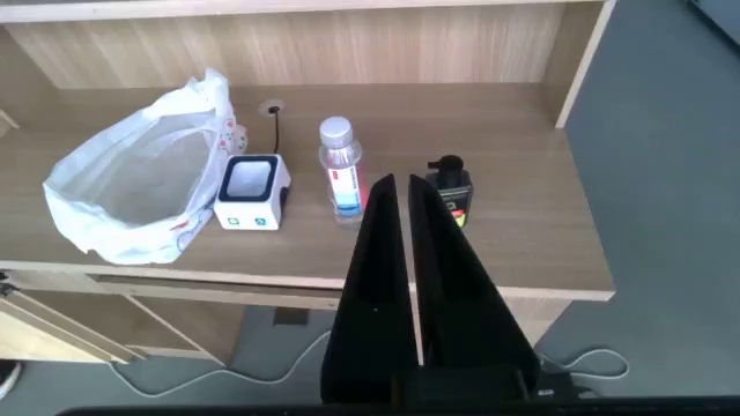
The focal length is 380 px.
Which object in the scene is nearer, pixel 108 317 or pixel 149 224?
pixel 149 224

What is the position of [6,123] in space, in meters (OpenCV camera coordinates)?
(-0.758, -0.176, 0.779)

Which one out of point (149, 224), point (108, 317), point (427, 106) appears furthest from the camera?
point (108, 317)

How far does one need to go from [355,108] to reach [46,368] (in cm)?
124.4

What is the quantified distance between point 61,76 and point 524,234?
1.01m

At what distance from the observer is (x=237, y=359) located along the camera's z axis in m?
1.11

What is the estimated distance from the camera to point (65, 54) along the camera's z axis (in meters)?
0.78

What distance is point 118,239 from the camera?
1.700 feet

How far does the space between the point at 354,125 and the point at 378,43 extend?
15.6cm

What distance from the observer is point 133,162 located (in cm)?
64.2

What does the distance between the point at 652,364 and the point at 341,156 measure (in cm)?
127.5

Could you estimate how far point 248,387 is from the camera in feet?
3.49

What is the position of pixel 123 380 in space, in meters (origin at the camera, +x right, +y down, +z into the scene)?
(-0.727, 0.513, 1.102)

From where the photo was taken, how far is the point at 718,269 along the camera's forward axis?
4.269 feet

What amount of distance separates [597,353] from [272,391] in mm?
1008

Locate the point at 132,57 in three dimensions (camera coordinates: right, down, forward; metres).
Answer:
(-0.489, -0.310, 0.771)

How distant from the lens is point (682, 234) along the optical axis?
4.525 feet

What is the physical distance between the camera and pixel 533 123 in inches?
26.94

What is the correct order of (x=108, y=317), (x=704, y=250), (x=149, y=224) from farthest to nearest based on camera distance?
(x=704, y=250) → (x=108, y=317) → (x=149, y=224)

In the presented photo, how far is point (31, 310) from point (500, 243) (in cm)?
102.4

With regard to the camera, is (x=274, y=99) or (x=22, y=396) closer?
(x=274, y=99)

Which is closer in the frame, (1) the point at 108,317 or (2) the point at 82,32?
(2) the point at 82,32

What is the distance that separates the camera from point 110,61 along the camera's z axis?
784 millimetres
